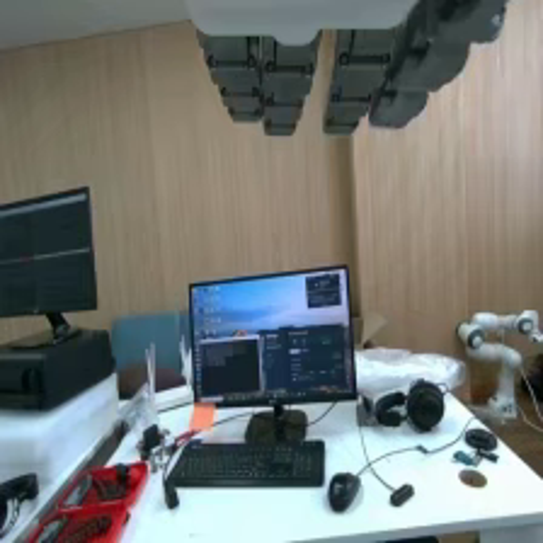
Estimate the true distance between the surface at x=493, y=93 and the surface at x=127, y=56. Give it in m. Round it.
=> Roughly 3.0 m in a straight line.
Give the depth of the surface at x=139, y=49 relative to the camera. Give it in m. Round it.
=> Roughly 2.8 m from the viewpoint.
From the camera, how far is the surface at x=439, y=277, in m? Round it.
=> The camera is 2.5 m from the surface at x=439, y=277.
